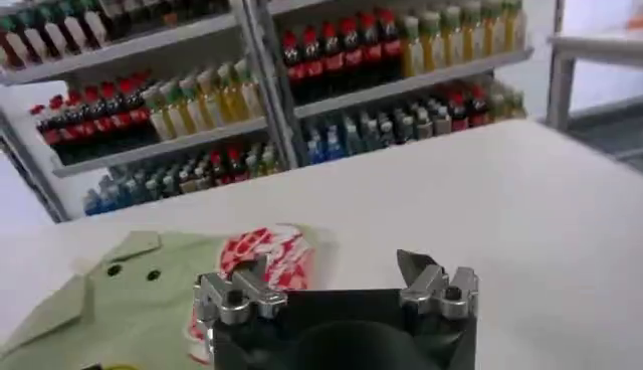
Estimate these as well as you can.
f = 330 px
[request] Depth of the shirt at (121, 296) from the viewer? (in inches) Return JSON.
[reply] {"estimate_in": 14.7}
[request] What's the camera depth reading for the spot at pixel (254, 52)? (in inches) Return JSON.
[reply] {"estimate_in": 42.2}
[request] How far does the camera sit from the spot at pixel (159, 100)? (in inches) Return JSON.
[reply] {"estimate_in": 48.9}
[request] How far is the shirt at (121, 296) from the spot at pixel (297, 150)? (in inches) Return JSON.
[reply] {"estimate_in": 38.3}
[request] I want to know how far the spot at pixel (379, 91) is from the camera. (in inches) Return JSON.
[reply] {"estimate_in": 48.0}
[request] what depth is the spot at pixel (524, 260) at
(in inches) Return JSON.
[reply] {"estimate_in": 11.6}
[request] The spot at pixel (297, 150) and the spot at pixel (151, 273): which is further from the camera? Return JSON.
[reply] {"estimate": "spot at pixel (297, 150)"}
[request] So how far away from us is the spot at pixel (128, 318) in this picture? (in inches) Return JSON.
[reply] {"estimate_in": 13.5}
